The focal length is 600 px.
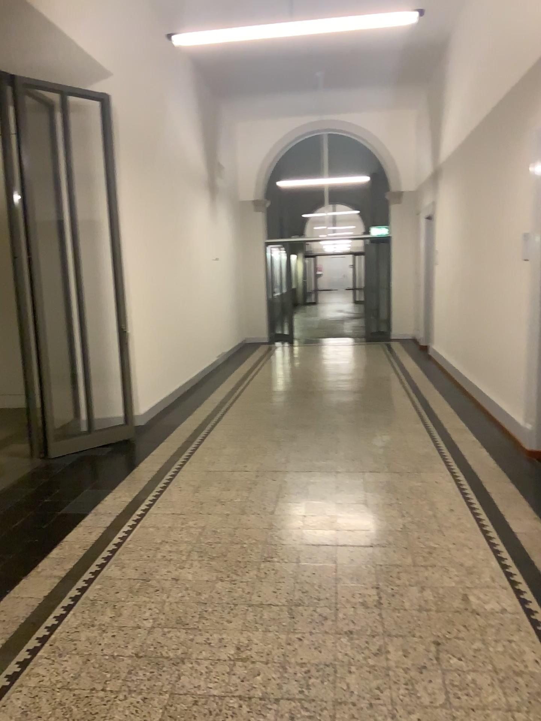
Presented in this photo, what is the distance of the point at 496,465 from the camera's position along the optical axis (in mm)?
4418

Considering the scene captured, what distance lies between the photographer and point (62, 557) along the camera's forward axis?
3244 millimetres

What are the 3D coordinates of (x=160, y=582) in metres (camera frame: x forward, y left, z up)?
(2.95, 0.54, -1.14)

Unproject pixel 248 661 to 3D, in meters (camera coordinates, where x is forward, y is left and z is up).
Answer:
(2.34, 0.08, -1.21)

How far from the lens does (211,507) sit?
3.87 meters

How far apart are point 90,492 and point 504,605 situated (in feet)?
9.07

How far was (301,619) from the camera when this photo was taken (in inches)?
102

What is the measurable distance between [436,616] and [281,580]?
0.75m

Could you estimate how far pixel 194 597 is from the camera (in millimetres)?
2814

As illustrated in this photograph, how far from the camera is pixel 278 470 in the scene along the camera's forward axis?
4.52 meters

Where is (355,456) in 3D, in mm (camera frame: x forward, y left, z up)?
(4777, -685, -829)

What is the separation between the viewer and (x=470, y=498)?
151 inches

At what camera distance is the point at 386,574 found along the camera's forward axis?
9.69ft

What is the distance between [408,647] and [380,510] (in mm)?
1374

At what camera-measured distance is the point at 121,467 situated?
471 cm

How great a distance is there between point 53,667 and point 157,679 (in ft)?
1.43
